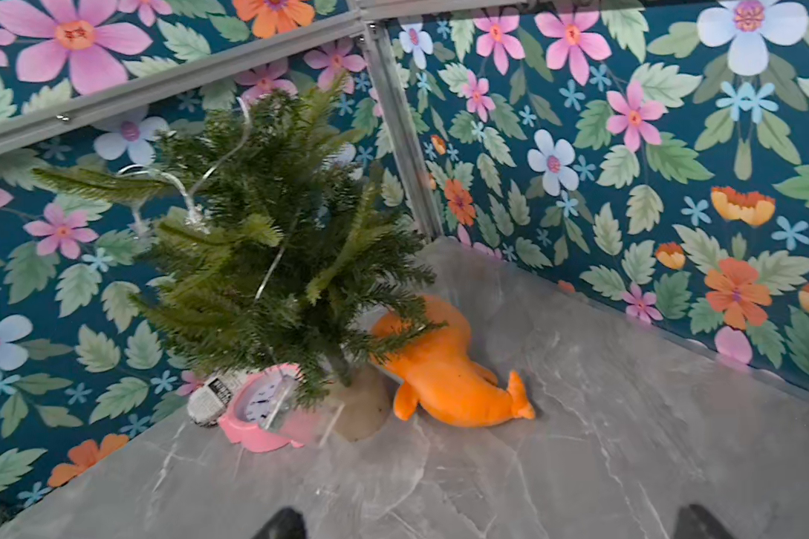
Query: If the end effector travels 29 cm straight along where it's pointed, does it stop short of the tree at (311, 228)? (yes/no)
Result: yes
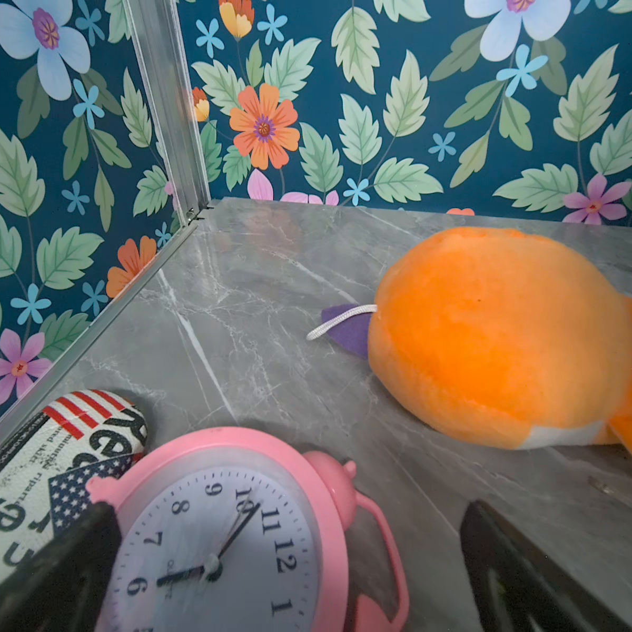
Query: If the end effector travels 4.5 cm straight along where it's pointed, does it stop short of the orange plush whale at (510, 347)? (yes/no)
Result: yes
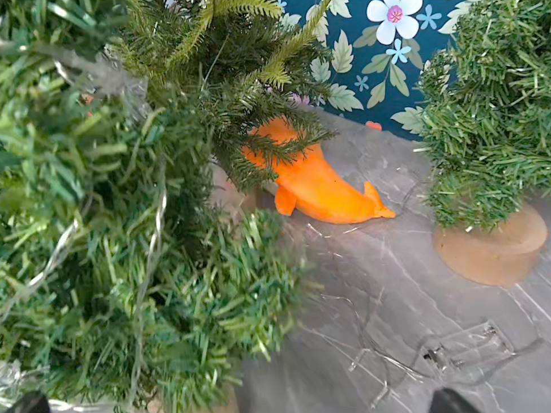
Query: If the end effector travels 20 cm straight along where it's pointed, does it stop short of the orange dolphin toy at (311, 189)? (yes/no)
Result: yes
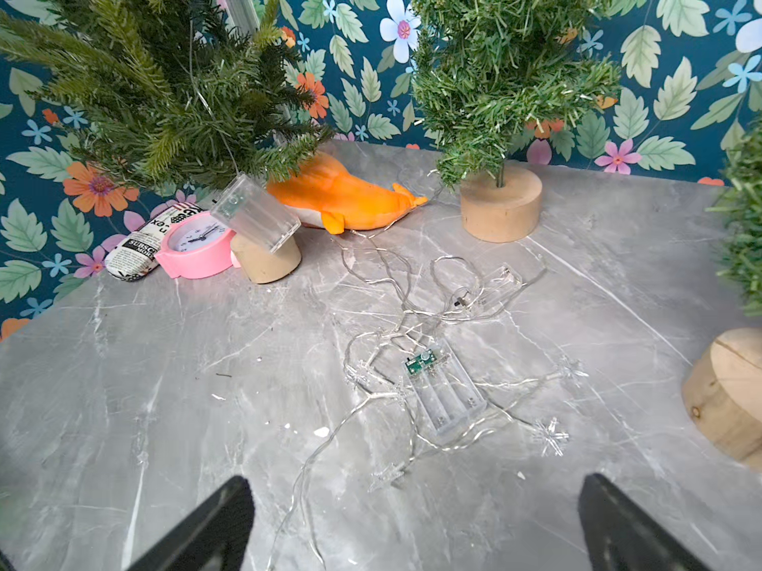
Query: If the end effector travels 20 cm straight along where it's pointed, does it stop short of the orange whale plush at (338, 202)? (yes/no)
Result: yes
